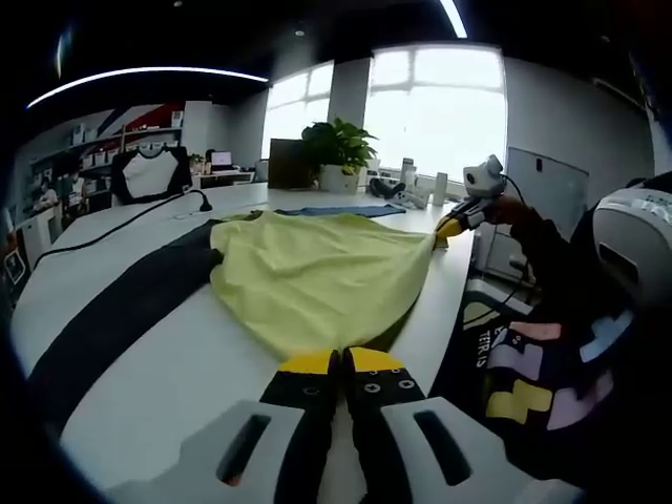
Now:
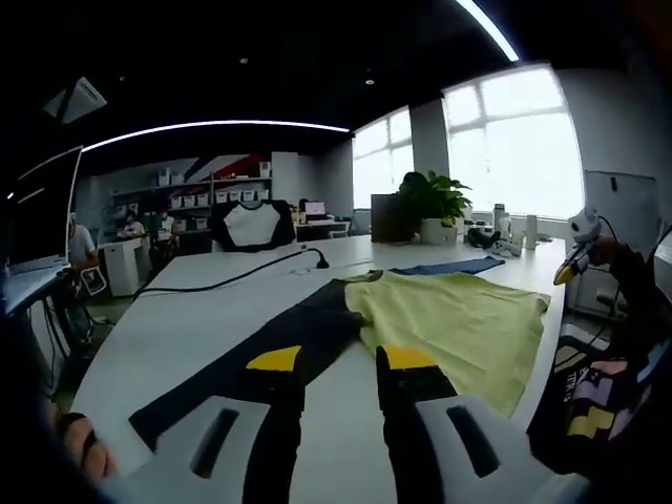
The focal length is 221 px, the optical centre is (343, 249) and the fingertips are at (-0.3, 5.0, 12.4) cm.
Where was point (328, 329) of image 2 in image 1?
[182, 268]
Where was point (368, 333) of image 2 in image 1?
[217, 270]
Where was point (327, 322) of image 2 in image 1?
[185, 262]
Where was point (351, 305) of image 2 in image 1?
[214, 242]
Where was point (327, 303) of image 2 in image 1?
[193, 243]
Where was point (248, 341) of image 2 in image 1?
[110, 288]
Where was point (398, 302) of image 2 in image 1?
[268, 240]
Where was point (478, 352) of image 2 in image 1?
[348, 294]
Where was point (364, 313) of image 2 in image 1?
[222, 249]
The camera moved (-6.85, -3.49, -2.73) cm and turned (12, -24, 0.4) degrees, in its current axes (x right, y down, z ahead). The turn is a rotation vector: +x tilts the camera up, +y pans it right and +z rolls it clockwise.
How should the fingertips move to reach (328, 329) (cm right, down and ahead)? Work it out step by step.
In image 1: (182, 268)
Lens distortion: too large to triangulate
Estimated depth ≈ 28.1 cm
Right of the camera ≈ -2.1 cm
Down from the camera ≈ 10.7 cm
Offset = (right, down, depth) - fingertips = (-2.1, 10.7, 28.1) - (-0.3, 5.0, 12.4) = (-1.8, 5.7, 15.7) cm
Is that point where the fingertips would close? no
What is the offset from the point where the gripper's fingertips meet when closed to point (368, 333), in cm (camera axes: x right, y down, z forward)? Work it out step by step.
In image 1: (217, 270)
Lens distortion: too large to triangulate
Estimated depth ≈ 27.1 cm
Right of the camera ≈ 3.2 cm
Down from the camera ≈ 10.9 cm
Offset = (right, down, depth) - fingertips = (3.2, 10.9, 27.1) - (-0.3, 5.0, 12.4) = (3.5, 5.9, 14.7) cm
Is that point where the fingertips would close? no
